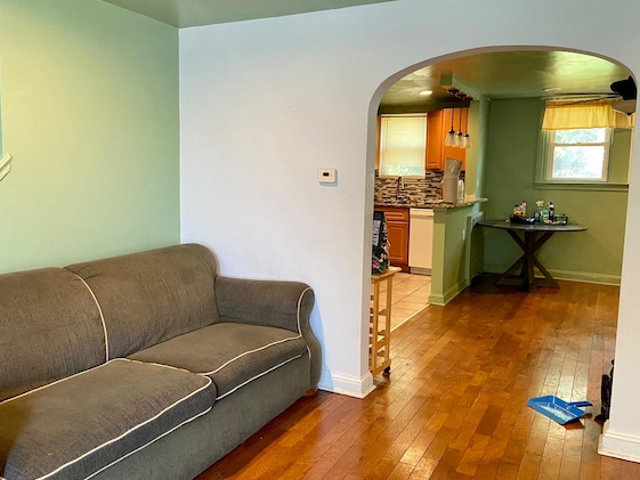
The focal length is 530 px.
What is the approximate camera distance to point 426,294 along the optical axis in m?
5.89

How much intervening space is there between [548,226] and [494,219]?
1049mm

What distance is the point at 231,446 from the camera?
2430 mm

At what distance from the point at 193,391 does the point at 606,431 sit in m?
2.00

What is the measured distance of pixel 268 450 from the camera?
2549 mm

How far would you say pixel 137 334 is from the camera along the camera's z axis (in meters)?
2.65

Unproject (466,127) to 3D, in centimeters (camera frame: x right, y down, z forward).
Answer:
(186, -144, 679)

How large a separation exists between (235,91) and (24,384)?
2075 millimetres

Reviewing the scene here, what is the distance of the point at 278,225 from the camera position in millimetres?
3343

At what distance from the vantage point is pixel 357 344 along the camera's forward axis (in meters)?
3.21

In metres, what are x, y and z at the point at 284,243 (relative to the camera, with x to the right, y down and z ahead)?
(-0.22, 0.02, 3.34)

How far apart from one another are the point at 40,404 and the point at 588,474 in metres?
2.33

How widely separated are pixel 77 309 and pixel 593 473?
247cm

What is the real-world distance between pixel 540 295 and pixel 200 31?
4.49 metres

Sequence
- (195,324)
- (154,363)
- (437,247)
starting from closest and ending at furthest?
(154,363) → (195,324) → (437,247)

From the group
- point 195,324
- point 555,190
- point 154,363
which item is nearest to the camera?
point 154,363

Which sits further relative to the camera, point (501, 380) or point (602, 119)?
point (602, 119)

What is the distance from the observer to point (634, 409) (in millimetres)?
2569

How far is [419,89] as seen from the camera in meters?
5.88

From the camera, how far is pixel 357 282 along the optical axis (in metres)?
3.16

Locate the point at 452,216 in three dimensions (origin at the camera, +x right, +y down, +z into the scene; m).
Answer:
(1.36, -0.25, 5.50)

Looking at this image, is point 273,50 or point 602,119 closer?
point 273,50

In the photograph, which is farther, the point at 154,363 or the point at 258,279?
the point at 258,279
